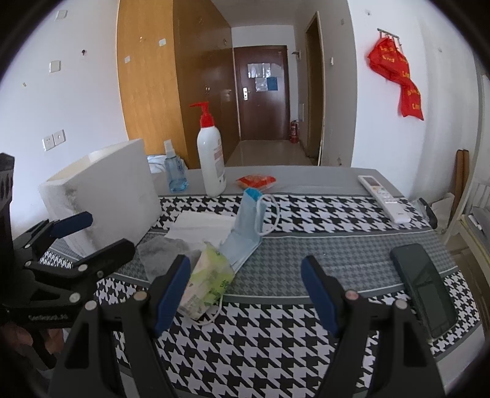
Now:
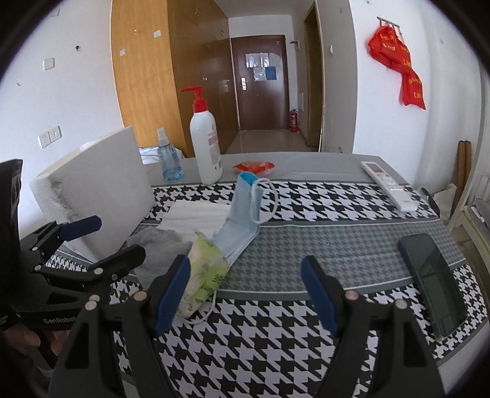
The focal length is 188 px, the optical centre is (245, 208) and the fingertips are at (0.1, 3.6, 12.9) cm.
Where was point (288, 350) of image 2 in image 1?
[288, 348]
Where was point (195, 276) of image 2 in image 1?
[203, 282]
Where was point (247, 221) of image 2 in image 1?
[250, 233]
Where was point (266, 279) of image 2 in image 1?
[268, 285]
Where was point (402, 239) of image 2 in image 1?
[395, 249]
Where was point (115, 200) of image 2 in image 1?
[125, 209]
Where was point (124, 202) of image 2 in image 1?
[132, 211]
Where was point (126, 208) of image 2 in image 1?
[134, 216]
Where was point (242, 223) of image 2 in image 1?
[246, 234]
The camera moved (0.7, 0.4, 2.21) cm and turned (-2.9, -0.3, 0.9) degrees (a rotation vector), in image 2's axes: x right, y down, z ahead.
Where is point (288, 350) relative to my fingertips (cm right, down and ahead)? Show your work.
Match in image 1: (288, 348)
Lens distortion: too large to triangulate
Estimated depth ≈ 13.0 cm
Right of the camera ≈ 3.9 cm
Down from the camera ≈ 12.8 cm
From the fingertips = (right, down, depth) - fingertips = (3.9, 12.8, 13.0) - (0.1, 3.6, 12.9) = (3.8, 9.2, 0.1) cm
Is that point where the fingertips would close? no
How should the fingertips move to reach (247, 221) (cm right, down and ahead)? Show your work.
Match in image 1: (250, 233)
Lens distortion: small
With the camera's turn undone = (250, 233) rotated by (2.9, 0.3, -0.9) degrees = (251, 223)
Parallax in x = 251 - 247 = 4 px, too small to triangulate
Estimated depth ≈ 24.4 cm
Right of the camera = (x - centre x) × depth / focal length = (247 - 245) × 24.4 / 188 = 0.3 cm
Down from the camera = (y - centre y) × depth / focal length = (221 - 208) × 24.4 / 188 = 1.7 cm
From the fingertips = (right, down, depth) - fingertips = (0.3, 1.7, 24.4) - (0.1, 3.6, 12.9) = (0.2, -1.9, 11.5) cm
Is that point where the fingertips would close? no
